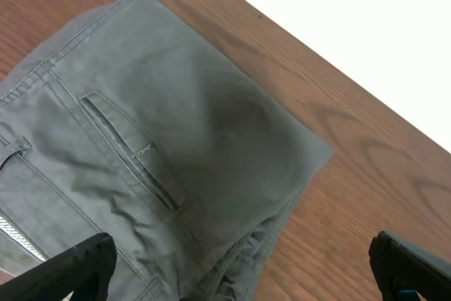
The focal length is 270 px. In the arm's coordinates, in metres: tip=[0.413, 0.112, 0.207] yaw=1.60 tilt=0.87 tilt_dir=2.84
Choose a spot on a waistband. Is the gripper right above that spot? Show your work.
Waistband: pixel (22, 73)
Spot straight below the gripper: (177, 248)
Offset right in the picture ≈ -0.142 m
Offset up in the picture ≈ 0.135 m
Picture right, in the arm's axes = (cos(yaw), sin(yaw)) = (cos(1.60), sin(1.60)) = (-0.029, 1.000)
Picture up, in the arm's axes = (-sin(yaw), cos(yaw)) = (-1.000, -0.029)
Move = offset right × picture right + offset up × picture up = -0.142 × (-0.029, 1.000) + 0.135 × (-1.000, -0.029) = (-0.131, -0.146) m
New position = tip + move = (0.413, 0.112) + (-0.131, -0.146) = (0.282, -0.034) m
Length of the move = √((-0.131)² + (-0.146)²) = 0.196 m
Lined up (within 0.02 m)? 0.196 ≥ 0.02, so no
